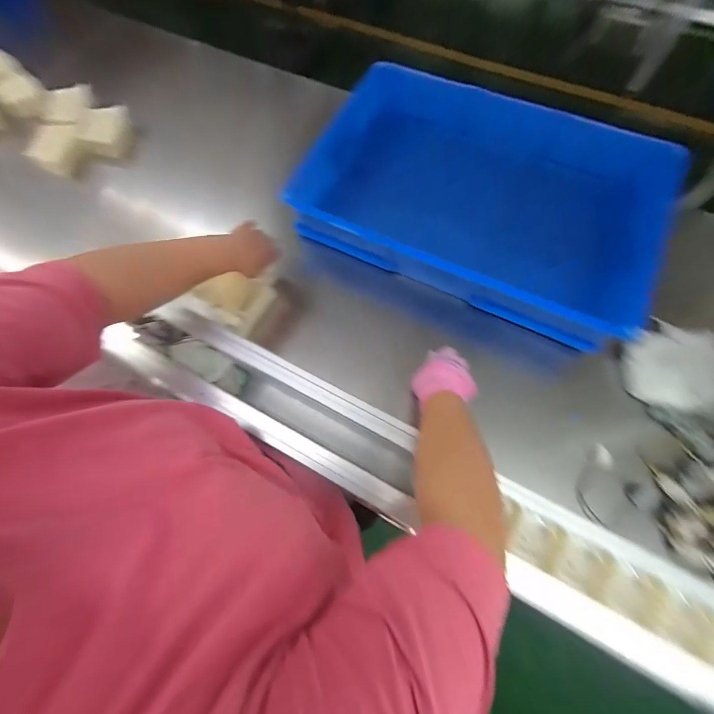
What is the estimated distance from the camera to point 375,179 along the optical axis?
680 millimetres

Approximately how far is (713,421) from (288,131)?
1.236 m

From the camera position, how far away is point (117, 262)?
1.191 feet

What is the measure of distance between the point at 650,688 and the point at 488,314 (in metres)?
1.383

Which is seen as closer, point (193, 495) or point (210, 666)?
point (210, 666)

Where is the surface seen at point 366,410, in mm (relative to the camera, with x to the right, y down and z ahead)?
(12, 68, 416)

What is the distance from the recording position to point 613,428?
58.2 cm

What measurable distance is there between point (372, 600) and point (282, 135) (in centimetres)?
124.9

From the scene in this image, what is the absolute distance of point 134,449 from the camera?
244 mm

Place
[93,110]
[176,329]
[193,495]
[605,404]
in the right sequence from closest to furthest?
[193,495] < [176,329] < [605,404] < [93,110]

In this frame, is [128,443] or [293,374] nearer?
[128,443]

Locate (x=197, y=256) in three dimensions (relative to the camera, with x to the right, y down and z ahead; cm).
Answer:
(-20.6, -12.9, 42.2)

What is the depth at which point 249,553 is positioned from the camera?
20.1 cm

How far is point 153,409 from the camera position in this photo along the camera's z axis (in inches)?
10.99

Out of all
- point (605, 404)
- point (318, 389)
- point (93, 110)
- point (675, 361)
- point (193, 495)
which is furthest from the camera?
point (93, 110)

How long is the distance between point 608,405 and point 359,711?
644 millimetres

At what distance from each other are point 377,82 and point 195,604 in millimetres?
807

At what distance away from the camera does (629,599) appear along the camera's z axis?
33.7 cm

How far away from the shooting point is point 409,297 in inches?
24.87

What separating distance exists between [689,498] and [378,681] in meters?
0.559

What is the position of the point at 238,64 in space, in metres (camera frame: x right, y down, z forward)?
(-0.336, -0.831, 0.926)

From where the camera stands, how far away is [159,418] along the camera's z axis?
27.7cm
